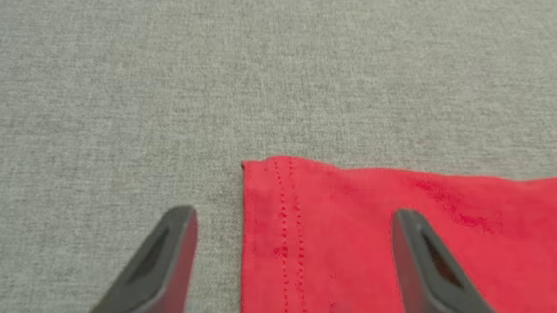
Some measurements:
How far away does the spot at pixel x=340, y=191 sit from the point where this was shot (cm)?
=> It's roughly 16.5 centimeters from the lens.
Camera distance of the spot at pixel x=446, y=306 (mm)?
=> Depth: 77 millimeters.
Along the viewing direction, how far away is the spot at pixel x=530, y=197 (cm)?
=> Roughly 16.9 centimeters.
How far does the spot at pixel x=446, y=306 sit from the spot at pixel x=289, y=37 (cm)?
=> They're about 16.4 centimeters apart.
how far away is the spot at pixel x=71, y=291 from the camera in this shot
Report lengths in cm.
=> 14.1 centimeters from the camera.
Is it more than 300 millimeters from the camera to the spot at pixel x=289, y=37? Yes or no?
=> no
